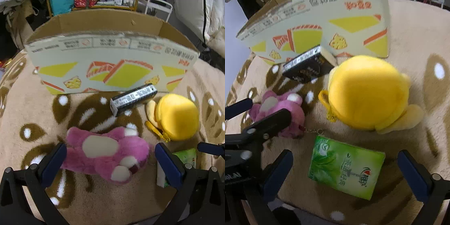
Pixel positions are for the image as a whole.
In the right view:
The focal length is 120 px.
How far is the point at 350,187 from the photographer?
0.107m

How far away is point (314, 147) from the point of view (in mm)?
128

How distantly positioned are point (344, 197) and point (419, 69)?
0.648 ft

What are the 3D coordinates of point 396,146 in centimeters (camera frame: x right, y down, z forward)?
(6.6, 3.8, 12.5)

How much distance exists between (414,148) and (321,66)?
0.492ft

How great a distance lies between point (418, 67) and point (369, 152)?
130 mm

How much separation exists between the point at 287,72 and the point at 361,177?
152mm

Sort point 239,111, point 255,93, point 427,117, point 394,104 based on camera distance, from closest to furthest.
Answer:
point 394,104, point 427,117, point 239,111, point 255,93

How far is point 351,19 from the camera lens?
0.336ft

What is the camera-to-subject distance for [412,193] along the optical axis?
0.339ft

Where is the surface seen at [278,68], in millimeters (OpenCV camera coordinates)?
(-122, -91, 226)

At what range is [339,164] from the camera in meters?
0.114

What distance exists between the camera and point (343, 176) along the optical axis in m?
0.111

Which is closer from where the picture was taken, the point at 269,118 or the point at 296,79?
the point at 269,118

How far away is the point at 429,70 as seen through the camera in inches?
5.05

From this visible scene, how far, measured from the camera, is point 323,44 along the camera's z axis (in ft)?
0.502

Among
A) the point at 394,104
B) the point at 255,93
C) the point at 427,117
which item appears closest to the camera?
the point at 394,104

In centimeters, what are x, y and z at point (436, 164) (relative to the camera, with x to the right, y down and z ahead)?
(11.3, 6.1, 10.1)

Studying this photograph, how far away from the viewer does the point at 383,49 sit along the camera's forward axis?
0.444 ft

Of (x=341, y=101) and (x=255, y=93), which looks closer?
(x=341, y=101)

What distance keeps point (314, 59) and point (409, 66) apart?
12.3 cm
